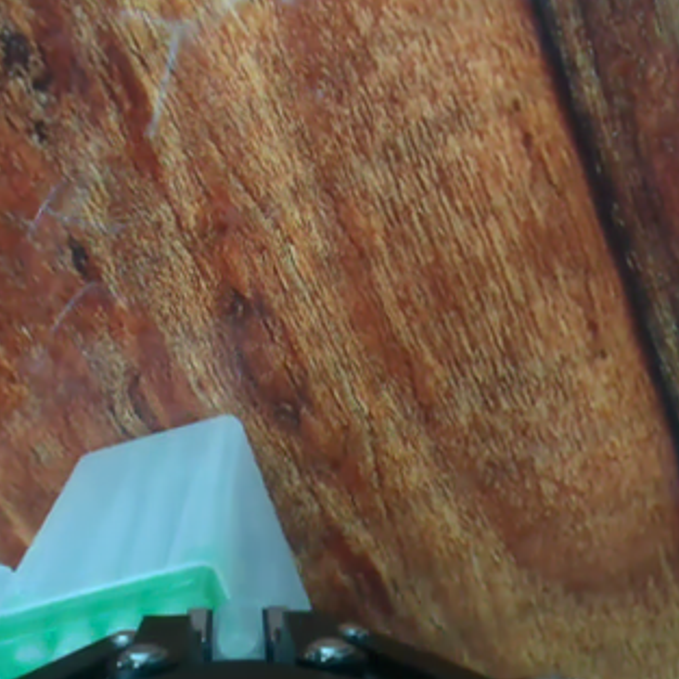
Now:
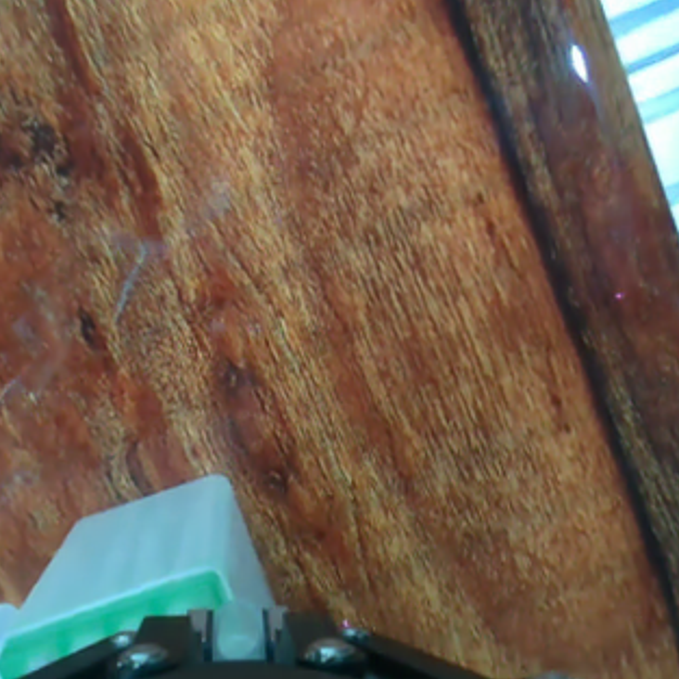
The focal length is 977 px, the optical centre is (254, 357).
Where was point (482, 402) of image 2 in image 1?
[511, 329]
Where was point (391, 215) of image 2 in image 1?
[414, 128]
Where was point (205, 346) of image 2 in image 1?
[207, 274]
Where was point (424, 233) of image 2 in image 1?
[451, 147]
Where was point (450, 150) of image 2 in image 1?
[483, 51]
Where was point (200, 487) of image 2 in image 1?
[207, 434]
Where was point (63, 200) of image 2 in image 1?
[44, 119]
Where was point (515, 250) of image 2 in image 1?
[554, 164]
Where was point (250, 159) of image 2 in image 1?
[252, 67]
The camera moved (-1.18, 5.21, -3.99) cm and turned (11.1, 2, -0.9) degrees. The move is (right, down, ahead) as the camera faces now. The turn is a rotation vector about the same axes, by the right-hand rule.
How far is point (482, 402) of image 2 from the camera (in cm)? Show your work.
Same point in image 1: (511, 329)
Lens distortion: small
Corrected for the turn = (511, 329) rotated by (-11.1, -2, 0.9) degrees = (477, 523)
Parallax in y = 523 - 402 = 121 px
Pixels from centre = 523 - 357 = 166 px
Depth = (focal length * move down - pixels from centre * move ahead) / parallax = (977 * 5.21 - 166 * (-3.99)) / 121 = (5090.17 - (-662.34)) / 121 = 5752.51 / 121 = 47.5 cm
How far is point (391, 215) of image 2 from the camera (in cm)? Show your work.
Same point in image 1: (414, 128)
Lens distortion: small
Corrected for the turn = (414, 128) rotated by (-11.1, -2, 0.9) degrees = (377, 324)
Parallax in y = 324 - 215 = 109 px
Pixels from centre = 324 - 357 = -33 px
Depth = (focal length * move down - pixels from centre * move ahead) / parallax = (977 * 5.21 - (-33) * (-3.99)) / 109 = (5090.17 - 131.67) / 109 = 4958.5 / 109 = 45.5 cm
